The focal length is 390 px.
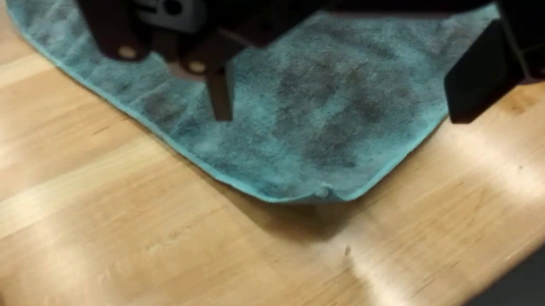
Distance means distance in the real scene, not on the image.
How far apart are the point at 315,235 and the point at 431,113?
11.5 cm

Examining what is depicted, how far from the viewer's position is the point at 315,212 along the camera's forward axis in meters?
0.217

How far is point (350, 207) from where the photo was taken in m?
0.220

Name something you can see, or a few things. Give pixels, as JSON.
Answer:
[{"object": "teal cloth", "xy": [328, 160]}]

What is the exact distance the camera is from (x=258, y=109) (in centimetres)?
24.5

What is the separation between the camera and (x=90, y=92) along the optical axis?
0.837ft

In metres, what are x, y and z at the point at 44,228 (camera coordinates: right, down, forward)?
(-0.122, 0.040, 0.203)

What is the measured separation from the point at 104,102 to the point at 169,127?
0.174 feet

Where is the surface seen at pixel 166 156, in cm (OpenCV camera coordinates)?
(-6.4, 0.2, 23.2)

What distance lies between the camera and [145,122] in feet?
0.783

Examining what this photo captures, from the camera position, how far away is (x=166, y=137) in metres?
0.233

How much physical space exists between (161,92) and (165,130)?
0.029 m

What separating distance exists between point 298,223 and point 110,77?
159mm

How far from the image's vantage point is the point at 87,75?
0.847 ft

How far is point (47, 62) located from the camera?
26.9 cm
